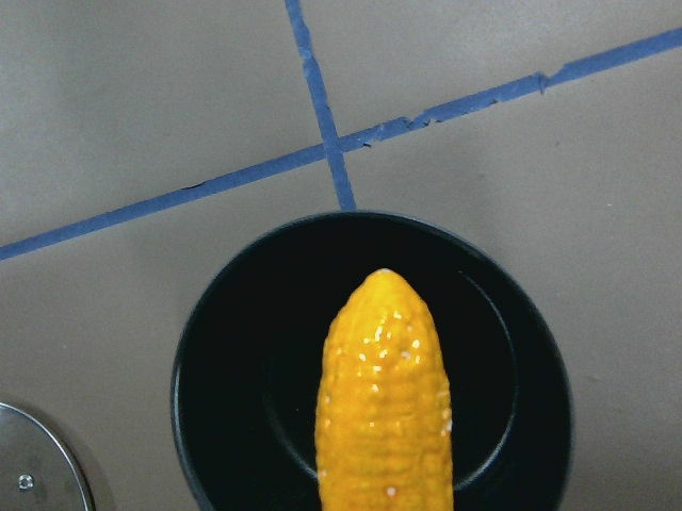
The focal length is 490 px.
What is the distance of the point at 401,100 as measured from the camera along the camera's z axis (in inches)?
11.87

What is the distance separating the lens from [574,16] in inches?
11.06

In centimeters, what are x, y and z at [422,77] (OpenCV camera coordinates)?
(4.9, -10.7, 29.9)

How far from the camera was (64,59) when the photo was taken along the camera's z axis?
1.166 ft

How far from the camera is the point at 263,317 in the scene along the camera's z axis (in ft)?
0.974

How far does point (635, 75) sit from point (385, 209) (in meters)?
0.158

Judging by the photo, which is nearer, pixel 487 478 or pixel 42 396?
pixel 487 478

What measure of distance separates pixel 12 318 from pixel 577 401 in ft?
1.263

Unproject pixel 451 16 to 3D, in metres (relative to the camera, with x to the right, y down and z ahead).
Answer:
(0.065, -0.143, 0.296)

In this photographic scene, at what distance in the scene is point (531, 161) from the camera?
0.285 meters

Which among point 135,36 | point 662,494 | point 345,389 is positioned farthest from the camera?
point 135,36

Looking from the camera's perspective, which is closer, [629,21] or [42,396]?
[629,21]

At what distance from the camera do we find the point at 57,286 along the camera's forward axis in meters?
0.352

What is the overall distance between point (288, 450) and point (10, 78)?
1.106 ft

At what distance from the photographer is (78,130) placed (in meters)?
0.351

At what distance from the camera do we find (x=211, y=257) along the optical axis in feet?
1.072

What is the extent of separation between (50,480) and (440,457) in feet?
0.998

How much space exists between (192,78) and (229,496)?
260mm

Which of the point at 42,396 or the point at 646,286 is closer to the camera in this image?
the point at 646,286

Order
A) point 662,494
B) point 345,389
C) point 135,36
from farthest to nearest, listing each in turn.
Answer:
point 135,36 → point 662,494 → point 345,389

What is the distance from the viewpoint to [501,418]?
282 millimetres

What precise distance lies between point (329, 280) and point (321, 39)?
0.153 metres

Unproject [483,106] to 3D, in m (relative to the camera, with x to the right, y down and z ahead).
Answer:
(0.083, -0.087, 0.291)
